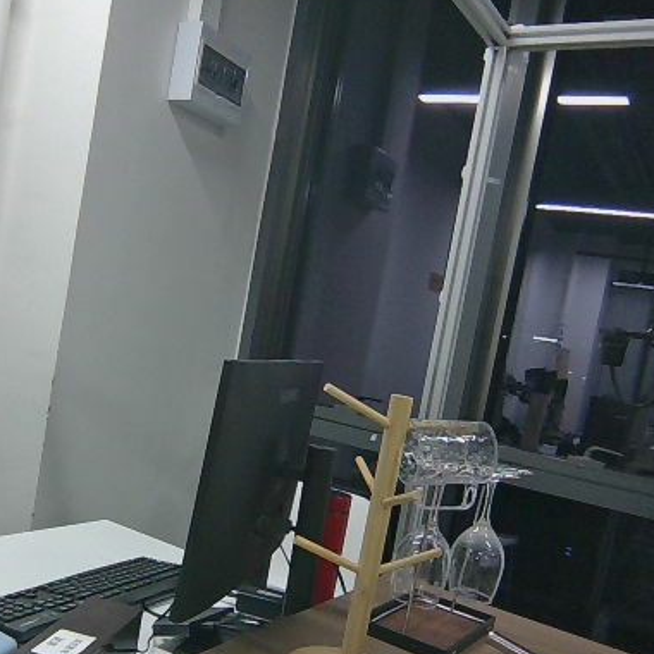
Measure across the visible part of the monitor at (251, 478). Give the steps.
Actual size ≈ 32.4 cm
Opposite edges: (226, 595), (277, 361)
Size in the image = √((277 − 226)² + (595 − 361)²) = 239 px
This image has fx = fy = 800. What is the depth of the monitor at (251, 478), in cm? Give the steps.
Depth = focal length × actual size ÷ size in the image = 800 × 32.4 ÷ 239 = 108.5 cm
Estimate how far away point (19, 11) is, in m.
2.473
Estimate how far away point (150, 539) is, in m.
1.737
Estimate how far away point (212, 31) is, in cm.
269.1
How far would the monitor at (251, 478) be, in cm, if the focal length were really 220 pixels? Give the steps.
Depth = focal length × actual size ÷ size in the image = 220 × 32.4 ÷ 239 = 29.8 cm
